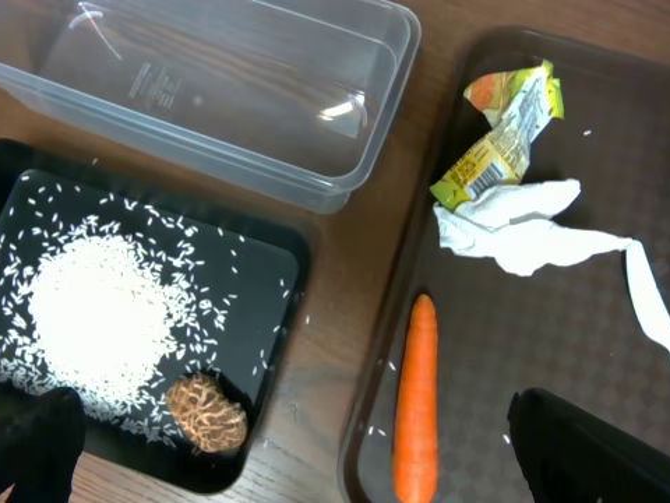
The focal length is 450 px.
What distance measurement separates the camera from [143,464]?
309 mm

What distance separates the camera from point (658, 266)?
368 mm

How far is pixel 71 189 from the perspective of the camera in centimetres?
35.9

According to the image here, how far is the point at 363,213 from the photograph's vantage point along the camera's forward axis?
36.8cm

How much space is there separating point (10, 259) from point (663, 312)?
1.675 feet

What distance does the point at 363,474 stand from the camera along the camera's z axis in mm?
326

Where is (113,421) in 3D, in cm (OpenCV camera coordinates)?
(-16.5, 12.7, 32.5)

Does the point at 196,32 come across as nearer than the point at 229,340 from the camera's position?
No

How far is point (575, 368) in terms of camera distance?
34.9cm

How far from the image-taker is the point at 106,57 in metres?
0.386

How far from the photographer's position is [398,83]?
0.930 feet

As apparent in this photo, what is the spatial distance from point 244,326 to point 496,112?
0.809 ft

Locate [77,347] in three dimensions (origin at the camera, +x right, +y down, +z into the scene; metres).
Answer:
(-0.199, 0.074, 0.334)

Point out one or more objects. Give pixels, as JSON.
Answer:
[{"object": "clear box", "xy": [172, 126]}]

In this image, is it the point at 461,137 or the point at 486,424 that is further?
the point at 461,137

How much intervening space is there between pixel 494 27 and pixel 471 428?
1.099 feet

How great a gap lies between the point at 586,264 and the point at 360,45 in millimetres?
241

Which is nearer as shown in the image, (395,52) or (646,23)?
(395,52)
